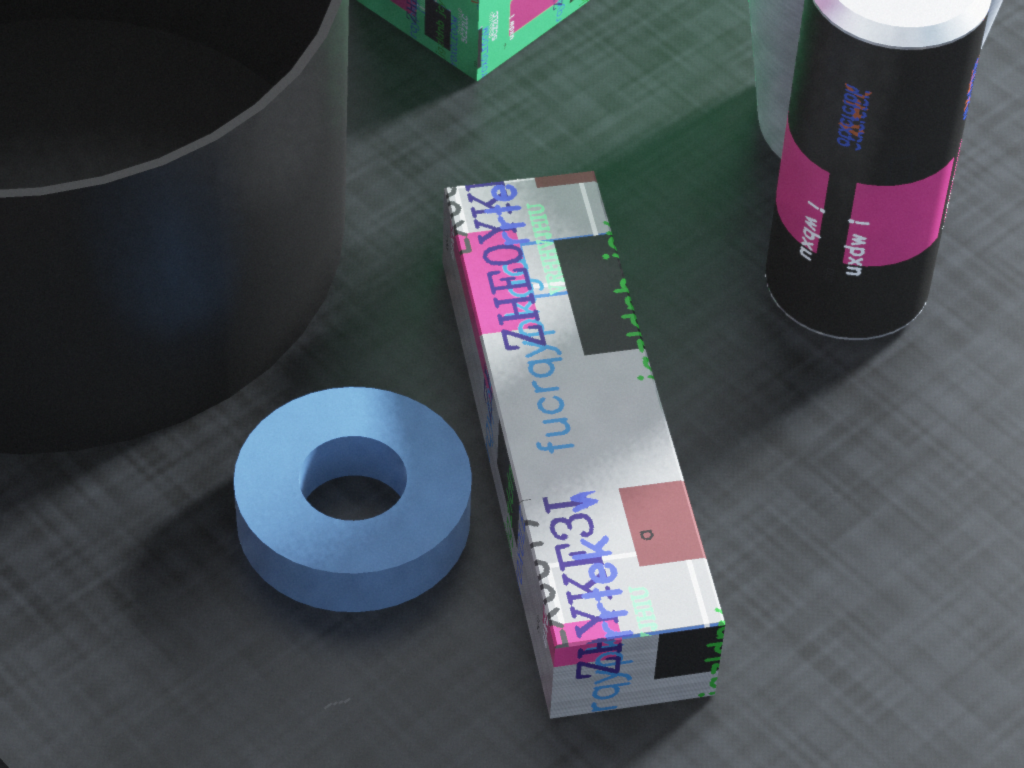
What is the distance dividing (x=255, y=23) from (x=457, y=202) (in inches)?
4.48

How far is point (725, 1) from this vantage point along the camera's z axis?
39.66 inches

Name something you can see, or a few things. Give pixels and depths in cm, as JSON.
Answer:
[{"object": "box", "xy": [579, 448], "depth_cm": 82.7}]

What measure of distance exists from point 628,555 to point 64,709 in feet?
0.544

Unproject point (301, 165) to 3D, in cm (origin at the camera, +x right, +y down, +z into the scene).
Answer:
(-6.2, -6.5, 84.1)

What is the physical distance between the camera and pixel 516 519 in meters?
0.825

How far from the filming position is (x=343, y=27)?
844 mm

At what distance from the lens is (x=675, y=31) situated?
0.996 meters

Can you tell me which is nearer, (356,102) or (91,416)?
(91,416)

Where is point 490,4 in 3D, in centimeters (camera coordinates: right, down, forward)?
(-0.7, -12.8, 95.5)

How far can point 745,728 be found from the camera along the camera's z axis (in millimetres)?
809

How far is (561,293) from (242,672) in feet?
0.500

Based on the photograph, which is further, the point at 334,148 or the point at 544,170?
the point at 544,170

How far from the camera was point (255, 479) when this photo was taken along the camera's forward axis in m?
0.838

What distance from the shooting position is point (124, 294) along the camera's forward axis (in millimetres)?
819

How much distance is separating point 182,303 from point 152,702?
0.117 meters

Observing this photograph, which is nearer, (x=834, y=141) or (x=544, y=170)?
(x=834, y=141)

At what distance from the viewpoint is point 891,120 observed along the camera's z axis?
0.826 metres
